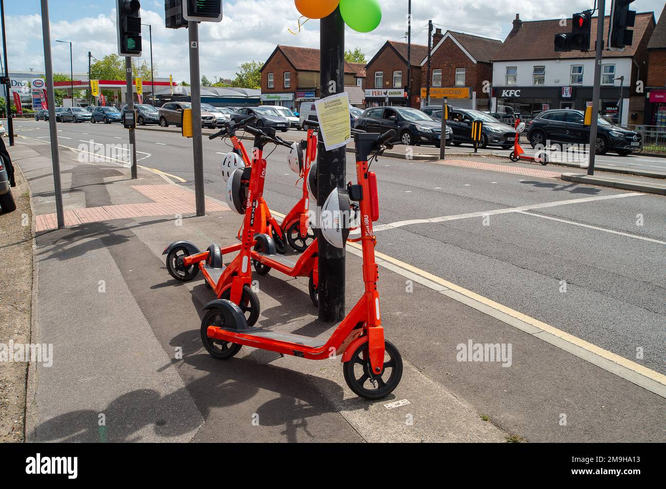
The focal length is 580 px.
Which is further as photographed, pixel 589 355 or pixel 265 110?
pixel 265 110

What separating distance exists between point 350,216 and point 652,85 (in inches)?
1703

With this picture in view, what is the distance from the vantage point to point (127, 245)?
7.61 m

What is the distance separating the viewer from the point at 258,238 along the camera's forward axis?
6.24 m

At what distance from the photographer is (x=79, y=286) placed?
604cm

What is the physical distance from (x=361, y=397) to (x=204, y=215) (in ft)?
20.5

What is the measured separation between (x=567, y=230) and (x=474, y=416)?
589cm

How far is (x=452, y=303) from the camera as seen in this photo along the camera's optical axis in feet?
18.0

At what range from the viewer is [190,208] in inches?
397

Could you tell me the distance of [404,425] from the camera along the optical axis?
3414mm

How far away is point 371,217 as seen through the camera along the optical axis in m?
3.72

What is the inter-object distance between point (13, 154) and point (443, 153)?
15.7 m

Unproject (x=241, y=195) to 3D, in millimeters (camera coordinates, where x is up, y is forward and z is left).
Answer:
(446, 5289, 838)

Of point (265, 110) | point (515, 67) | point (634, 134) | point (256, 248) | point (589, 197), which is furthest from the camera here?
point (515, 67)

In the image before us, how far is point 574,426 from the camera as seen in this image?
3.41 m

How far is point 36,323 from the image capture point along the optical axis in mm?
5059

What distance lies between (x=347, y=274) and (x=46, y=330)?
119 inches

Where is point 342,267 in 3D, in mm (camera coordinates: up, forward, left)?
(-193, 4840, -79)

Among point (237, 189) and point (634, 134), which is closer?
point (237, 189)

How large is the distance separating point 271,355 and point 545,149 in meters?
20.7

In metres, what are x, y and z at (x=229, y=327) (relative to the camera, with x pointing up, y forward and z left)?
(-0.62, 4.28, 0.77)

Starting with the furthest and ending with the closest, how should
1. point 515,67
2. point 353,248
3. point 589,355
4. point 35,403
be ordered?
point 515,67
point 353,248
point 589,355
point 35,403

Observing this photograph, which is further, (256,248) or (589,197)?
(589,197)
